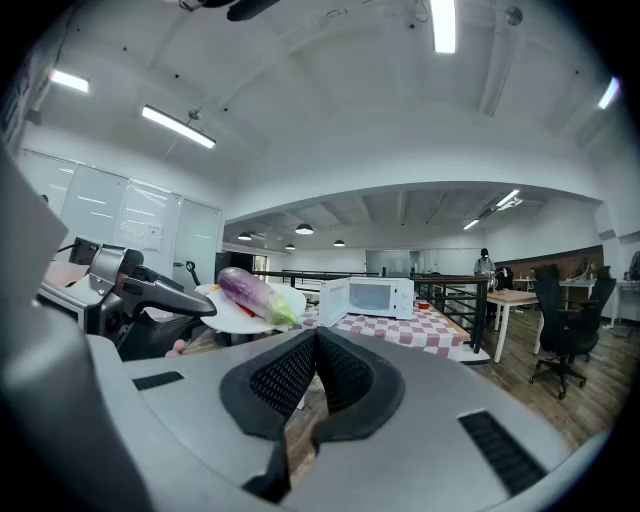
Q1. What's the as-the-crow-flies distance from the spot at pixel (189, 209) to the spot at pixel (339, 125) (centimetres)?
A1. About 334.5 cm

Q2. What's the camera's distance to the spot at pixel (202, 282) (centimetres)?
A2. About 269.5 cm

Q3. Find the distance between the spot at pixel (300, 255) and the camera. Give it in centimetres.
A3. About 699.1 cm

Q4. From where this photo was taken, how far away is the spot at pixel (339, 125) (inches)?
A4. About 87.2 in

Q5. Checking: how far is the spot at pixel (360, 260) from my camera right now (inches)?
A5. About 228.5 in

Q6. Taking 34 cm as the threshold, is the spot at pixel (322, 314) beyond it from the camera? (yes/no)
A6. Yes

